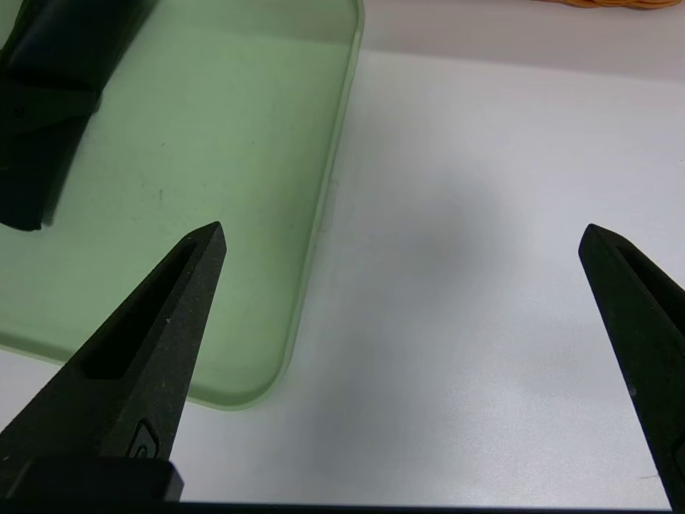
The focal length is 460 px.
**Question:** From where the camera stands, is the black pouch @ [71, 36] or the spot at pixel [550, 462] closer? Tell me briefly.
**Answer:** the spot at pixel [550, 462]

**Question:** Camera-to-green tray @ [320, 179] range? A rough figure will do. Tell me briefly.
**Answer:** 11 in or so.

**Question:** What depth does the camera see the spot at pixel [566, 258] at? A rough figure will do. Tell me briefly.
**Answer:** Close to 10 in.

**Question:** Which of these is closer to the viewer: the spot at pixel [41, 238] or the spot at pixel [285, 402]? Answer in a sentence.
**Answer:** The spot at pixel [285, 402] sits closer.

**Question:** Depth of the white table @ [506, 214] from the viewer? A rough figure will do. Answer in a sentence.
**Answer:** The depth is 10 in.

